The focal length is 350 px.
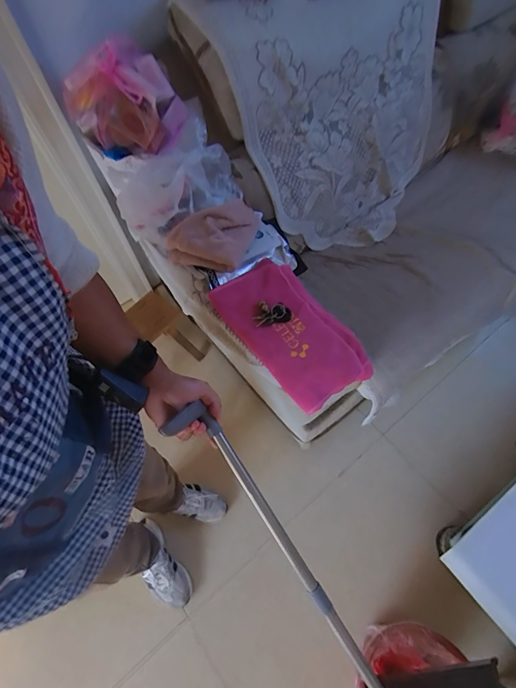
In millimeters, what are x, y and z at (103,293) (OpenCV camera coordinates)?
(-191, -62, 435)

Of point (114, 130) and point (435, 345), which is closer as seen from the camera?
point (114, 130)

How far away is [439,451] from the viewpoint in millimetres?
1163

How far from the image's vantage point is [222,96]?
780mm

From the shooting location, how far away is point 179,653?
3.059 ft

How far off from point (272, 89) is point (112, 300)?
0.650 meters

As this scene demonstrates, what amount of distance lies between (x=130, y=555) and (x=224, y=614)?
478 mm

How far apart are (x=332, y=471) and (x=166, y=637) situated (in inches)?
25.46

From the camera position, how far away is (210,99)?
2.633ft

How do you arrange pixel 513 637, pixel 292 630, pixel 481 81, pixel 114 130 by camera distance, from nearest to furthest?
pixel 513 637 → pixel 114 130 → pixel 481 81 → pixel 292 630

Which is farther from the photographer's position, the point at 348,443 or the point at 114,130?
the point at 348,443

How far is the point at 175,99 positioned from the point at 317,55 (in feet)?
1.154

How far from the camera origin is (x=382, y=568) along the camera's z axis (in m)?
0.988

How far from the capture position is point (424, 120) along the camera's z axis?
101.8 centimetres

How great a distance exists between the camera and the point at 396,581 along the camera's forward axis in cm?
96.7

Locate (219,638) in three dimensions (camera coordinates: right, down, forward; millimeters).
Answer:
(-106, 817, 978)

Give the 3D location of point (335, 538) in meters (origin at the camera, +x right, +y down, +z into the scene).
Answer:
(0.230, 0.578, 1.048)

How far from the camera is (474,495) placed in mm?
1067

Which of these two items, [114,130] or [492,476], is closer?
[114,130]

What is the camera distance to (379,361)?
3.082 feet

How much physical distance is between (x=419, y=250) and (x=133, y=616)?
1320mm

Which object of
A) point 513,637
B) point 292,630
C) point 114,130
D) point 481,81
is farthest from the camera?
point 292,630

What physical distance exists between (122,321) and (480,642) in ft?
3.648
